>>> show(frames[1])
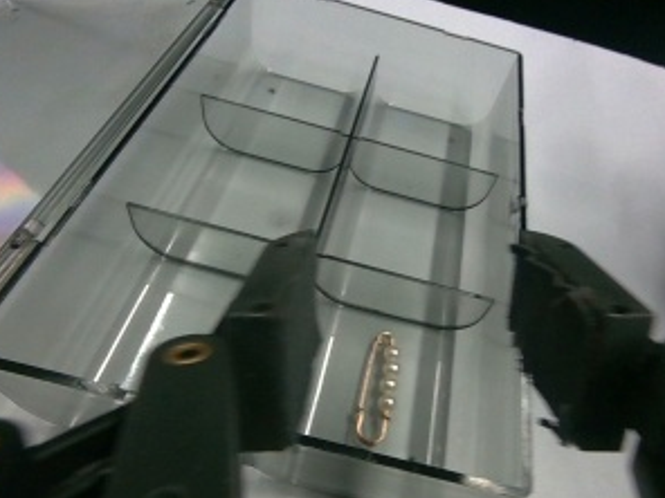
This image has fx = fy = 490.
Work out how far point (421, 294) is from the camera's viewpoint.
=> about 15.6 cm
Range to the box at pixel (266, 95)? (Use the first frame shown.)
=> about 23.3 cm
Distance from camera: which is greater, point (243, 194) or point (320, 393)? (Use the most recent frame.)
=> point (243, 194)
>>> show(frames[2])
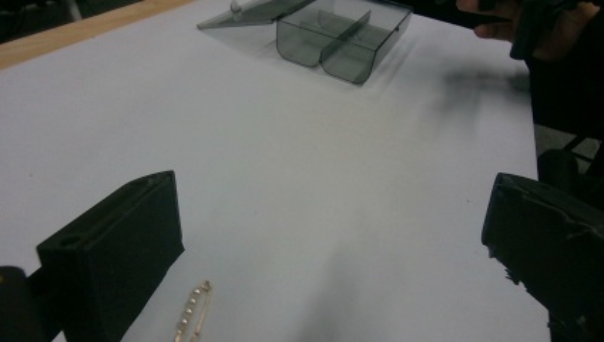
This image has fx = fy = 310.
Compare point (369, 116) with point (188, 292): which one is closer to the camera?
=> point (188, 292)
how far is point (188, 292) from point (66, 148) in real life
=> about 16.4 cm
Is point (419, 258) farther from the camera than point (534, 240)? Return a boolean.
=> true
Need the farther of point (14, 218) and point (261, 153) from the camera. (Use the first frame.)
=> point (261, 153)
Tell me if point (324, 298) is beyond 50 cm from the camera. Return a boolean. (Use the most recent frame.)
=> false
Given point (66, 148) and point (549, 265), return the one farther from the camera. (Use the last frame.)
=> point (66, 148)
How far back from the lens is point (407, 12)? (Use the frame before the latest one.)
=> about 30.2 cm
